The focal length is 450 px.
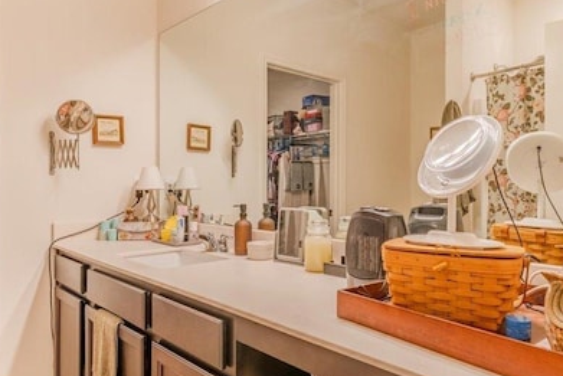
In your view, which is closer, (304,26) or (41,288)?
(304,26)

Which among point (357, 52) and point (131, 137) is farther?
point (131, 137)

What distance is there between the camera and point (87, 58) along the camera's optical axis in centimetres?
253

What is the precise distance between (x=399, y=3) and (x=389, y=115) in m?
0.39

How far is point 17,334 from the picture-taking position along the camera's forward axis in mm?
2319

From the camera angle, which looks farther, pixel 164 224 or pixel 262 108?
pixel 164 224

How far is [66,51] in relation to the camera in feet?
8.09

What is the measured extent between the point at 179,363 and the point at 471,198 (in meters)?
1.01

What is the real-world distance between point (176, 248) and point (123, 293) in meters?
0.68

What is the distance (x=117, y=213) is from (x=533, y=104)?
218 centimetres

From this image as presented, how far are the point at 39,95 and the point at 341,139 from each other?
161 cm

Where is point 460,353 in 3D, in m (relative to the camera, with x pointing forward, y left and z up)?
(0.80, -0.32, -0.30)

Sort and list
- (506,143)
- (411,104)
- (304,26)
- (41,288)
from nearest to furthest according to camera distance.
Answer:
(506,143)
(411,104)
(304,26)
(41,288)

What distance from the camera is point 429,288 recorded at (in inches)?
35.9

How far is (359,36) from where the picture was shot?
1.77 metres

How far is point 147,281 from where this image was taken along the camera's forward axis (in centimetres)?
153

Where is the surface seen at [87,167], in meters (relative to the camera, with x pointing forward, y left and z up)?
(2.52, 1.07, 0.11)

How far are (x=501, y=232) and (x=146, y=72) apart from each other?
7.28 feet

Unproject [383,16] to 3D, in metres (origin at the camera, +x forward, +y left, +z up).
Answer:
(1.67, -0.38, 0.63)

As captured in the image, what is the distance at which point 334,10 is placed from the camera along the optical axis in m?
1.89

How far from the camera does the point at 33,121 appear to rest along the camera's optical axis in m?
2.35

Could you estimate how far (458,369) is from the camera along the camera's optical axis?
0.77 meters

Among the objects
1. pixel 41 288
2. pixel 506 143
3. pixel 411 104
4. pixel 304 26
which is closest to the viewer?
pixel 506 143
